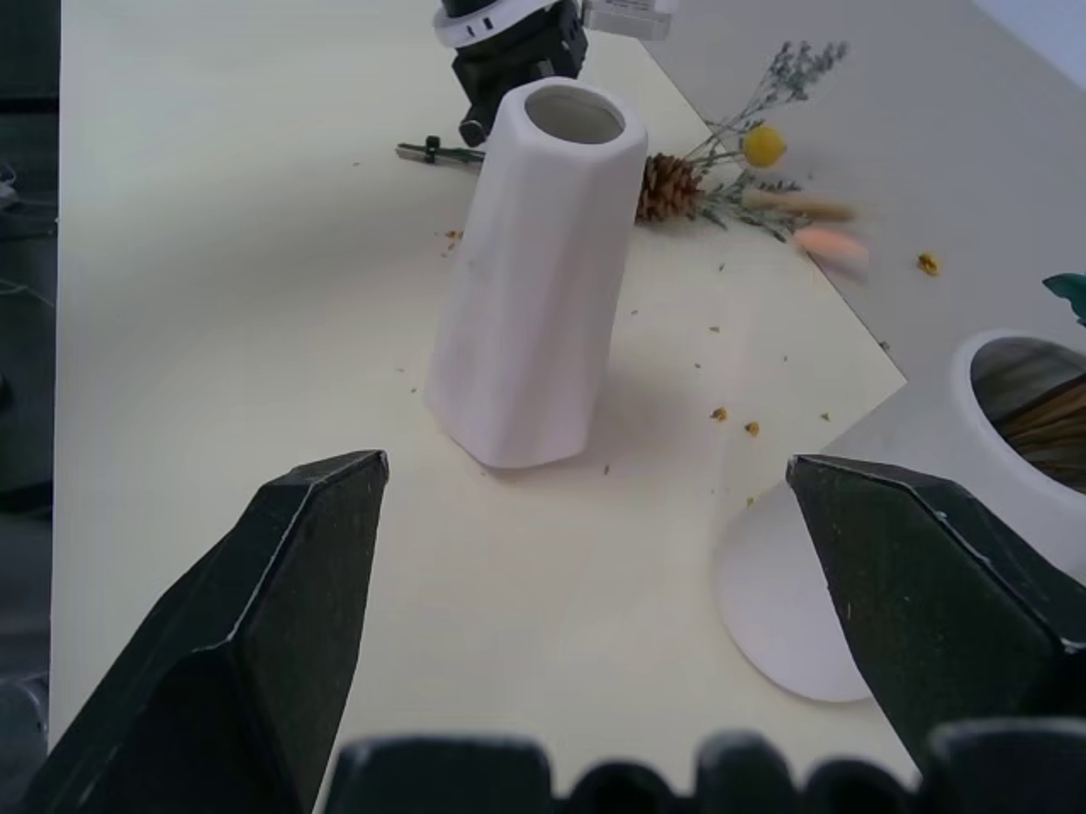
Estimate the slim vase seen at column 530, row 273's real width, not how big it looks in the image. (Unit: inches) No need to be exact. Format: JSON Answer: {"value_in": 2}
What length does the slim vase seen at column 530, row 273 have? (Unit: inches) No need to be exact. Format: JSON Answer: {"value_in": 6}
